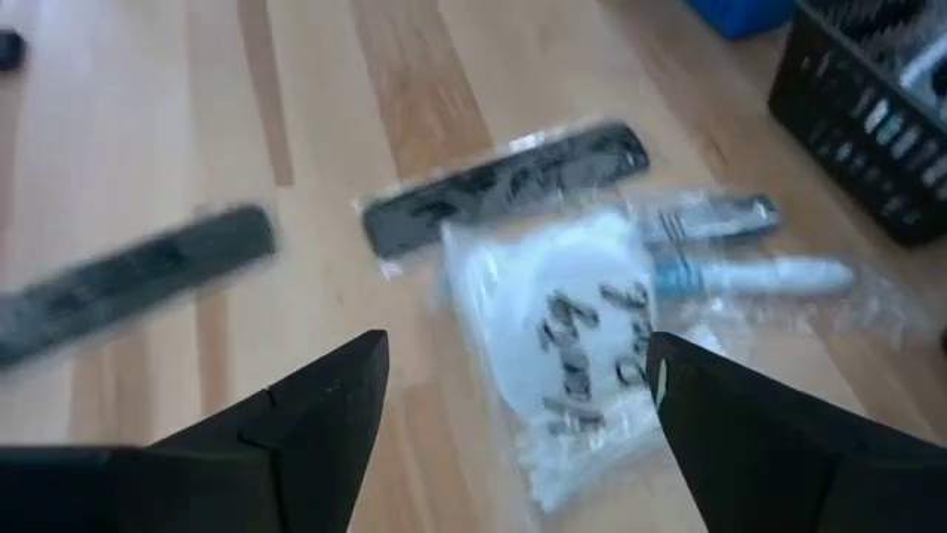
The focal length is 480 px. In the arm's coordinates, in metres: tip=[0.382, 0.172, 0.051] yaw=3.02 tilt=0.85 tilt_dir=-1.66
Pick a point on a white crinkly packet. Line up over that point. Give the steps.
White crinkly packet: pixel (579, 344)
Where the gripper would land: (513, 386)
Error right in the picture ≈ 0.020 m
Error up in the picture ≈ 0.012 m
Picture right, in the arm's axes = (cos(yaw), sin(yaw)) = (cos(3.02), sin(3.02)) = (-0.993, 0.121)
Picture up, in the arm's axes = (-sin(yaw), cos(yaw)) = (-0.121, -0.993)
Move = error right × picture right + error up × picture up = 0.020 × (-0.993, 0.121) + 0.012 × (-0.121, -0.993) = (-0.021, -0.009) m
New position = tip + move = (0.382, 0.172) + (-0.021, -0.009) = (0.361, 0.163) m
Length of the move = √((-0.021)² + (-0.009)²) = 0.023 m
Lined up already (within 0.02 m)? 0.023 ≥ 0.02, so no
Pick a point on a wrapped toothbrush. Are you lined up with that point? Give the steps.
Wrapped toothbrush: pixel (747, 274)
Where the gripper would land: (513, 386)
Error right in the picture ≈ 0.089 m
Error up in the picture ≈ 0.047 m
Picture right, in the arm's axes = (cos(yaw), sin(yaw)) = (cos(3.02), sin(3.02)) = (-0.993, 0.121)
Picture up, in the arm's axes = (-sin(yaw), cos(yaw)) = (-0.121, -0.993)
Move = error right × picture right + error up × picture up = 0.089 × (-0.993, 0.121) + 0.047 × (-0.121, -0.993) = (-0.094, -0.036) m
New position = tip + move = (0.382, 0.172) + (-0.094, -0.036) = (0.288, 0.136) m
Length of the move = √((-0.094)² + (-0.036)²) = 0.101 m
Lined up (within 0.02 m)? 0.101 ≥ 0.02, so no
